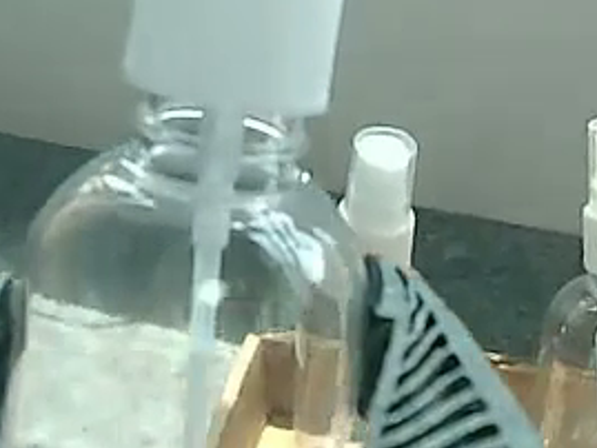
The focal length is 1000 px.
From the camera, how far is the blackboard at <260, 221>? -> I can't see the blackboard here.
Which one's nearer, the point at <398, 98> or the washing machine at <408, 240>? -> I can't tell, because I don't see any washing machine.
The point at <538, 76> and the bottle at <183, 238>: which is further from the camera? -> The point at <538, 76> is farther.
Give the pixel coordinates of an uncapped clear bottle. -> No uncapped clear bottle in view, so I can't say.
